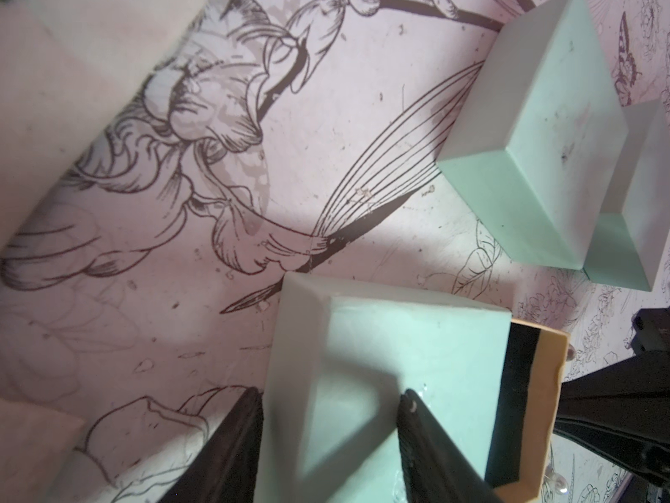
Query: Viewed in portrait after an anticlockwise quarter-turn, does the larger mint-green block at 534,144 lie toward the top or bottom?
Result: top
Query: Suppose the larger mint-green block at 534,144 and the pale mint block at 624,256 were shifted, keeping their distances from the camera, so it looked straight through both. Which would be in front, the larger mint-green block at 534,144 or the pale mint block at 624,256?
Result: the larger mint-green block
